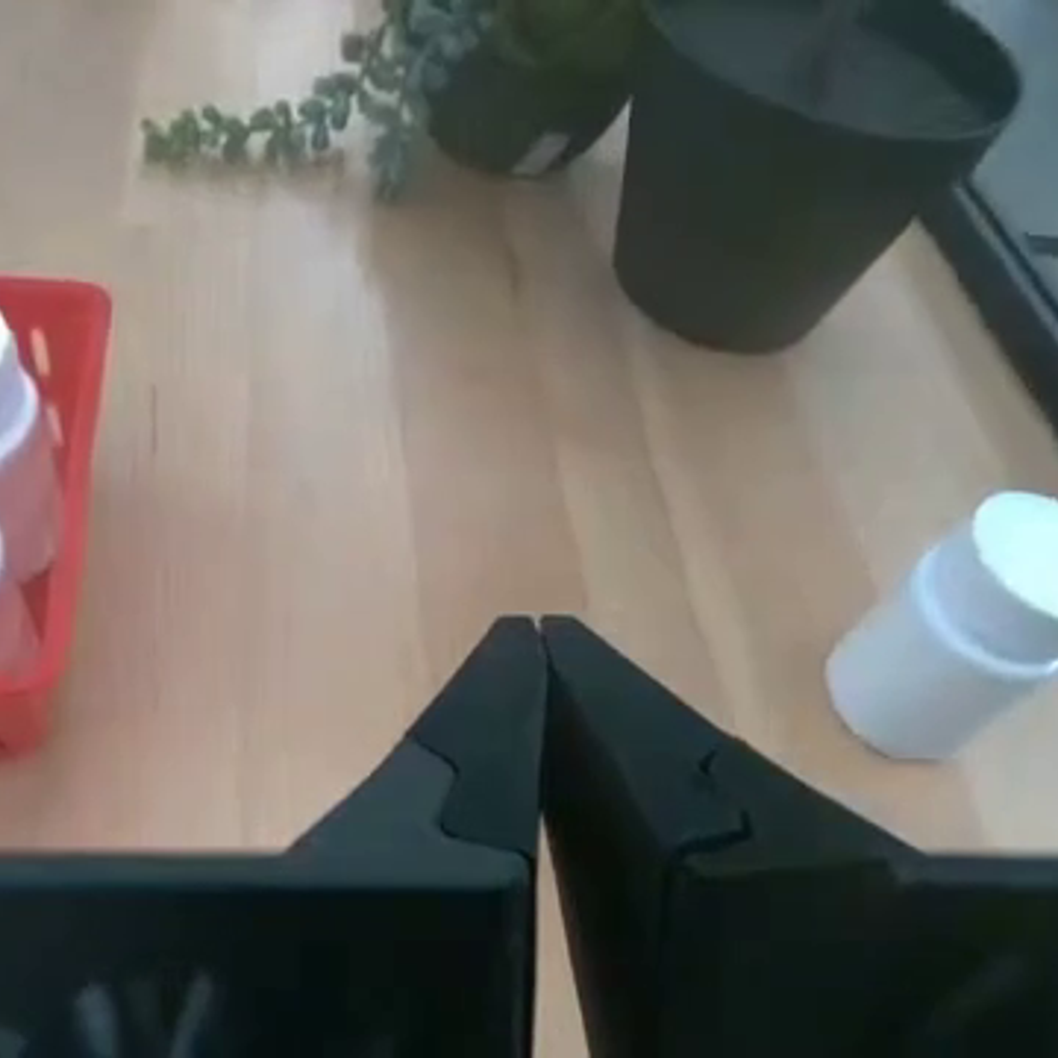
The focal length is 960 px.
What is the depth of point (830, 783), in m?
0.252
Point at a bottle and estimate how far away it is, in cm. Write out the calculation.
Location: (1012, 592)
Edge pixels: (913, 567), (1032, 685)
Span in pixels = sqrt((1032 - 913)^2 + (685 - 567)^2) = 168 px
Physical span ≈ 3.7 cm
Depth = focal length * physical span / span in pixels = 960 * 3.7 / 168 = 21.1 cm
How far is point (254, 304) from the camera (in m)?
0.328
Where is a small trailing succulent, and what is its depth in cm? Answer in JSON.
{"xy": [404, 54], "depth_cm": 34.6}
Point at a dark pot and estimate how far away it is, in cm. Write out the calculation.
Location: (777, 192)
Edge pixels: (624, 176), (959, 176)
Span in pixels = 959 - 624 = 335 px
Physical span ≈ 10.2 cm
Depth = focal length * physical span / span in pixels = 960 * 10.2 / 335 = 29.2 cm
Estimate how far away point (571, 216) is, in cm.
38.4
